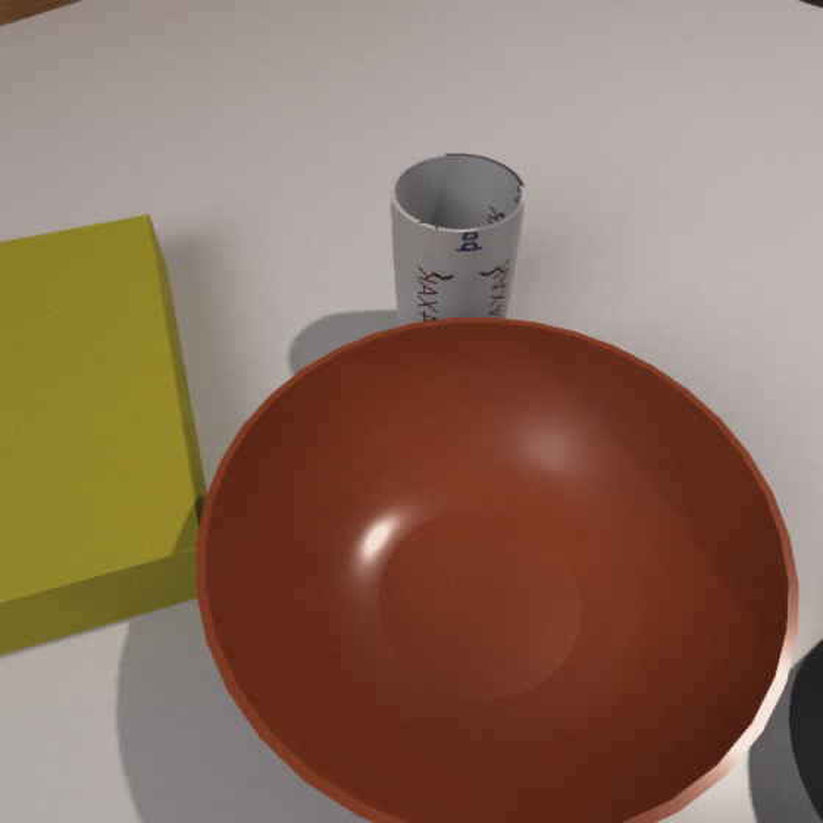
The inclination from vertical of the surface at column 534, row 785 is 44°.
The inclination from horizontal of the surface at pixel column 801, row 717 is 90°.
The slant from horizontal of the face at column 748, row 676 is 70°.
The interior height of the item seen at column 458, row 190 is 85mm.
